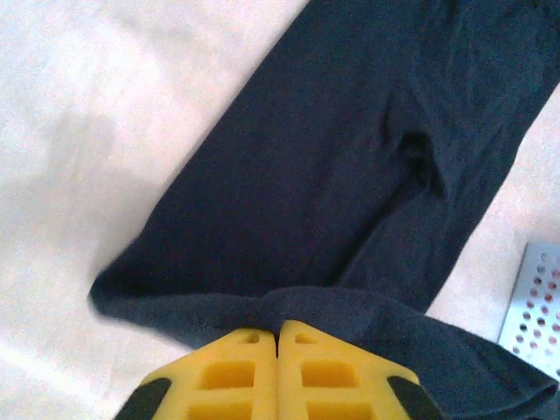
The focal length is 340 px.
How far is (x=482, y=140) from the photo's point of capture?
32.8 cm

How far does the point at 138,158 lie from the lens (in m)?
0.190

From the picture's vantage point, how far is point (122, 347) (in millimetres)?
205

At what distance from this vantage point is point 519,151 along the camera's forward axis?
37.4 centimetres

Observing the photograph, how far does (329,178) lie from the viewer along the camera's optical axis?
249mm

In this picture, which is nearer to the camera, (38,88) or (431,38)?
(38,88)

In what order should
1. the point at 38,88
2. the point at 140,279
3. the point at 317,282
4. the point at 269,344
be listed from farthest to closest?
1. the point at 317,282
2. the point at 140,279
3. the point at 38,88
4. the point at 269,344

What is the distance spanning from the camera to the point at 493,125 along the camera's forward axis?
1.095 feet

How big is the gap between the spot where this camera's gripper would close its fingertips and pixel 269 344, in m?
0.018

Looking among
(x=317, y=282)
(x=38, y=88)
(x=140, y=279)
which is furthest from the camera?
(x=317, y=282)

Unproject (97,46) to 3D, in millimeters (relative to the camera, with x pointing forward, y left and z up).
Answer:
(171, 89, 83)

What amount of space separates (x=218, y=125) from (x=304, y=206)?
8.2 centimetres

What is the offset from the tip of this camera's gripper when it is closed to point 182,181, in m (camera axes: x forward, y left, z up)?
(0.109, 0.055, 0.053)

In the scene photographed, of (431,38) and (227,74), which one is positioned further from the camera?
(431,38)

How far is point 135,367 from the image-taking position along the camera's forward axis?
8.31 inches

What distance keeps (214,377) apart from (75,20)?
7.05 inches

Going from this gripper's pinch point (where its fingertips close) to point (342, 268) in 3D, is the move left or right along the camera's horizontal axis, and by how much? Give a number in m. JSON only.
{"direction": "right", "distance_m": 0.052}

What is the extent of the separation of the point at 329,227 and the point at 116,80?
0.167 m

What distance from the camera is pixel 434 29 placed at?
0.276 meters

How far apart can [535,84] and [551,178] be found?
0.132 meters

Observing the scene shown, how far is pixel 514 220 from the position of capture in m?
0.396

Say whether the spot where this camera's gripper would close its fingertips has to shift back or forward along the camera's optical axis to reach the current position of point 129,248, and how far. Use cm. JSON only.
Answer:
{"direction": "forward", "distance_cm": 10.3}

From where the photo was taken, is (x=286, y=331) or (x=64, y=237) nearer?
(x=286, y=331)

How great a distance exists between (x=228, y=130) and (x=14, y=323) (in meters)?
0.155

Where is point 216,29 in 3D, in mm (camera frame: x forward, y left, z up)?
(197, 34, 105)

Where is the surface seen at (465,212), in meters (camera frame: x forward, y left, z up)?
(0.337, -0.188, -0.001)

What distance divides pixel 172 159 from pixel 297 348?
0.502 feet
